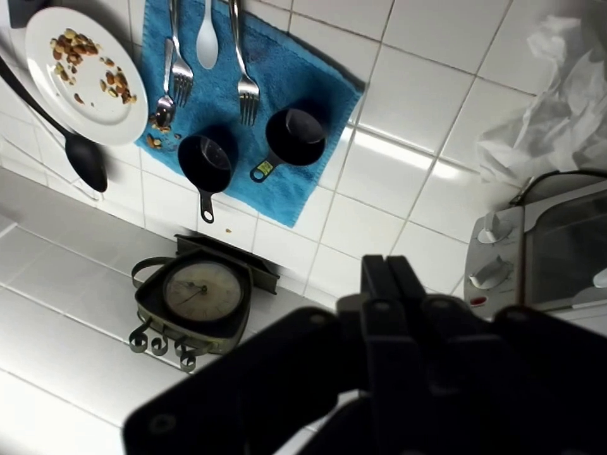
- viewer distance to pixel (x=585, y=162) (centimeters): 51.6
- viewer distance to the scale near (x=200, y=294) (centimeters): 75.8
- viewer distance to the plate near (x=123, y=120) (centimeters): 71.5
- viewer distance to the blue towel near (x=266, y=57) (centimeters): 57.4
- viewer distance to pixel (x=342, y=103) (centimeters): 57.9
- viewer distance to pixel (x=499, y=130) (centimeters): 52.8
